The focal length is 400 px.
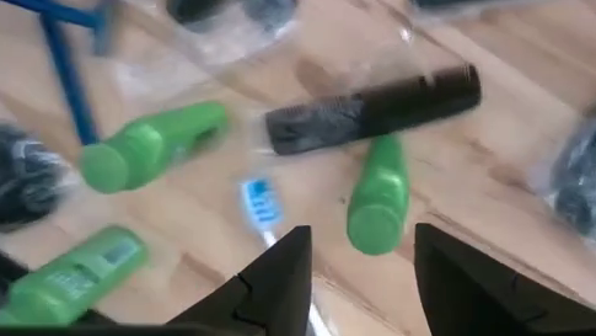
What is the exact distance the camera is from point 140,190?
0.29 meters

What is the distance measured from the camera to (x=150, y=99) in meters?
0.27

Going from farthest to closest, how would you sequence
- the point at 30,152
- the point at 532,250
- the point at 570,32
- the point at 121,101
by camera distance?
the point at 30,152 → the point at 121,101 → the point at 532,250 → the point at 570,32

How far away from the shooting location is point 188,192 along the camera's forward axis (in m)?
0.28

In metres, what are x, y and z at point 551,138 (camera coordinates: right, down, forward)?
(0.148, -0.017, 0.220)

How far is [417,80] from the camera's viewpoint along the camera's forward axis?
0.23m

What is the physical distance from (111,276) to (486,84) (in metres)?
0.26

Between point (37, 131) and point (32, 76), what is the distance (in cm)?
3.7

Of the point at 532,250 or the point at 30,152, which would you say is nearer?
the point at 532,250

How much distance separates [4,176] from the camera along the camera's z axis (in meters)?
0.29

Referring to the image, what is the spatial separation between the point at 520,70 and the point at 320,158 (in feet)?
0.42

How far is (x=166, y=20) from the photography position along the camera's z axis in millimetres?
248

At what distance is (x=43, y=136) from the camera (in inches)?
11.51

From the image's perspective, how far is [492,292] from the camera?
64 mm

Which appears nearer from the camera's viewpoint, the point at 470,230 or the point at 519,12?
the point at 519,12

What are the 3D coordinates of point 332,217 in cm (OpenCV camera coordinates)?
(2.3, 3.3, 26.3)

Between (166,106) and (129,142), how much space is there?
0.09 metres

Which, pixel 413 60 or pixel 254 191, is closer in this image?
pixel 413 60

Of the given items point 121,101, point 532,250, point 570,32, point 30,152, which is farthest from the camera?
point 30,152

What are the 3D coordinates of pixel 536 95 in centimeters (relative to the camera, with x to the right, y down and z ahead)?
(13.7, -4.2, 21.6)

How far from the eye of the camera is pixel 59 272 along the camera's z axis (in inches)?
9.55

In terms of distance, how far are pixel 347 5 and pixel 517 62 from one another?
0.10 meters

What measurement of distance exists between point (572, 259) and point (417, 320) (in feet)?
0.36
